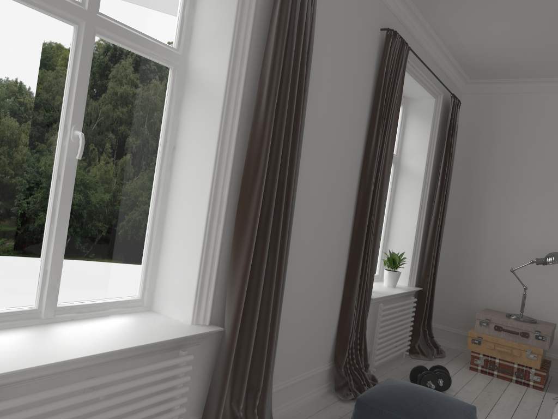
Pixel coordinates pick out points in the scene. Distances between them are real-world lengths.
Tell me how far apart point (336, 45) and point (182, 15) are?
1.06 metres

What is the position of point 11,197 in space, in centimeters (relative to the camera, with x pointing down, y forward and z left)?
(-5, 186, 103)

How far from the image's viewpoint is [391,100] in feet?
12.1

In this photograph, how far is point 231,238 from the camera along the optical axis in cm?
243

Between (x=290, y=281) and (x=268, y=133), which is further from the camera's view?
(x=290, y=281)

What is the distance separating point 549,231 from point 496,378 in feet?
5.37

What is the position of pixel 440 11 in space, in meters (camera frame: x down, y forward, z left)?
(-1.58, 3.86, -1.29)

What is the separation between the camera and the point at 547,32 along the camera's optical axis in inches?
156

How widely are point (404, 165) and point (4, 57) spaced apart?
13.2 ft

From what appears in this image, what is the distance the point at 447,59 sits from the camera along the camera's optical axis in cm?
483

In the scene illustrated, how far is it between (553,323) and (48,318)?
4.58 meters

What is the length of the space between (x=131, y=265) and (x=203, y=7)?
1.34 metres

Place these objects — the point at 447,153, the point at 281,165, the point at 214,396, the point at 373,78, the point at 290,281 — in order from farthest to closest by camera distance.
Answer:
the point at 447,153, the point at 373,78, the point at 290,281, the point at 281,165, the point at 214,396

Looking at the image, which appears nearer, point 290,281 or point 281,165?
point 281,165

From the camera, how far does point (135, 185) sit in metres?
2.35

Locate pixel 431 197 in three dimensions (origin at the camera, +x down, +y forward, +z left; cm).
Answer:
(-12, 513, -162)

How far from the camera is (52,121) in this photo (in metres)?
1.96

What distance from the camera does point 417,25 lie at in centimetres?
409

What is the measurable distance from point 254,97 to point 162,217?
77 cm

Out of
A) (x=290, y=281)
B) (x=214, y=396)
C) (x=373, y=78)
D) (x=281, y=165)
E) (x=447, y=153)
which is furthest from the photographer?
(x=447, y=153)

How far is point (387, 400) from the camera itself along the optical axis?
8.19 feet

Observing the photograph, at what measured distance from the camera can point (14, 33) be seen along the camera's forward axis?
1.80 meters

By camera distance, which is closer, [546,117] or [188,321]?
[188,321]
